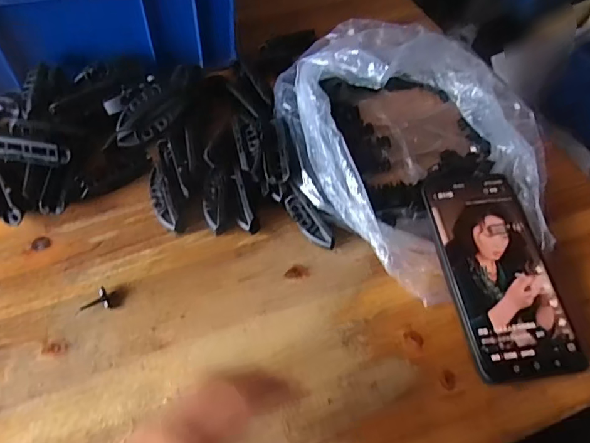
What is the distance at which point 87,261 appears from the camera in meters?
0.367

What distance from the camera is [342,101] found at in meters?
0.476

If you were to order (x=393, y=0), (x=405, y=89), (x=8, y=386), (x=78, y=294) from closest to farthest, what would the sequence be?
(x=8, y=386), (x=78, y=294), (x=405, y=89), (x=393, y=0)

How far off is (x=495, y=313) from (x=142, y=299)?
269mm

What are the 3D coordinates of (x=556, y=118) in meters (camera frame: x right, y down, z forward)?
(0.471, -0.186, 0.857)

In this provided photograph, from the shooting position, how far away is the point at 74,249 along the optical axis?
372 mm

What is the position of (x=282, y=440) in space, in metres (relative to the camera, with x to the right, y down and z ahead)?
(-0.009, 0.144, 0.297)

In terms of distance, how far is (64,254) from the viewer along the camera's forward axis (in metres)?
0.369

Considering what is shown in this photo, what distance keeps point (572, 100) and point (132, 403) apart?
0.865 m

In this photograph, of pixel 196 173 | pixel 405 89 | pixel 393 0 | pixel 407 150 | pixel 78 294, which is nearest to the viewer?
pixel 78 294

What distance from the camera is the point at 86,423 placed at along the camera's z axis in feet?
0.978

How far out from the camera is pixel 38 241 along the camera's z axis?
1.222ft

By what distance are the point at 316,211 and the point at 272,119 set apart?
0.336ft

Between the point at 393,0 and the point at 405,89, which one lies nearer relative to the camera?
the point at 405,89

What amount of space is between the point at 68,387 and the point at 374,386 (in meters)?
0.216

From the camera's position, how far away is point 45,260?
1.192ft

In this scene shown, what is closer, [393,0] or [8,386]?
[8,386]

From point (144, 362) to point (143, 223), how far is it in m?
0.123

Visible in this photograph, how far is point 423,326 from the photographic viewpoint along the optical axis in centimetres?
35.2

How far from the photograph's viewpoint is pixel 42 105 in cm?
41.5

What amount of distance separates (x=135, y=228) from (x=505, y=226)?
311 millimetres

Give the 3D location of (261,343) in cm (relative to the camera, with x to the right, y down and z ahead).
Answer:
(-2.5, 9.1, 33.8)

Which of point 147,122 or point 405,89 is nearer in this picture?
point 147,122
